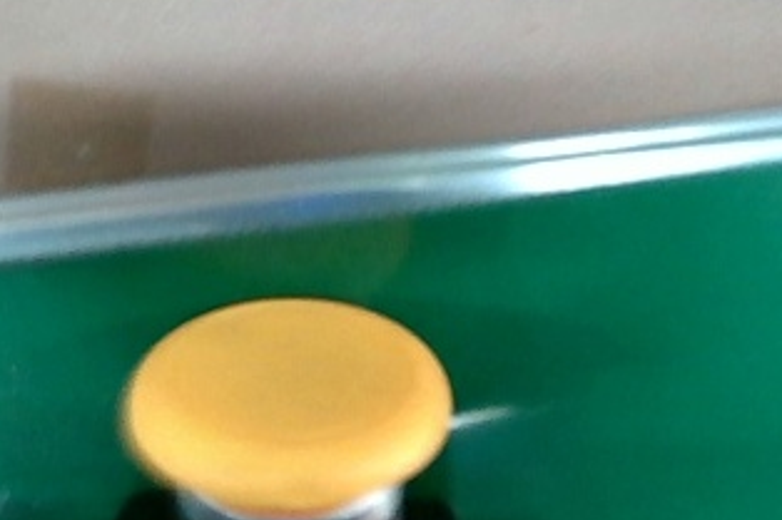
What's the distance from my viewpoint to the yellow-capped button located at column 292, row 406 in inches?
It's 4.9 inches away.
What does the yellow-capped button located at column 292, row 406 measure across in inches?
1.7 inches wide.
